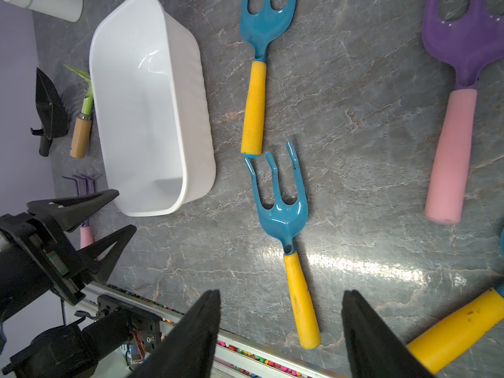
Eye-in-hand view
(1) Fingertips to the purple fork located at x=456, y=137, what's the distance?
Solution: Around 18.2 centimeters to the purple fork located at x=456, y=137.
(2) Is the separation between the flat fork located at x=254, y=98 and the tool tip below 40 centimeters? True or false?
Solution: True.
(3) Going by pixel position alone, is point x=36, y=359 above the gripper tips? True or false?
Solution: False.
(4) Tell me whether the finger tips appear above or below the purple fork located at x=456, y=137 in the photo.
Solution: The finger tips appear below the purple fork located at x=456, y=137 in the photo.
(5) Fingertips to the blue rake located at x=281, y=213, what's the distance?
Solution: I estimate 15.7 centimeters.
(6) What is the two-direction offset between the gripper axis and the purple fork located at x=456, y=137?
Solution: The in-plane displacement from the gripper axis to the purple fork located at x=456, y=137 amounts to 14.1 centimeters to the right and 4.3 centimeters up.
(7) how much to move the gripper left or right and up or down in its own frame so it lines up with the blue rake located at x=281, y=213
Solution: The sideways and vertical offset from the gripper's axis to the blue rake located at x=281, y=213 is 0.1 centimeters to the right and 5.2 centimeters down.
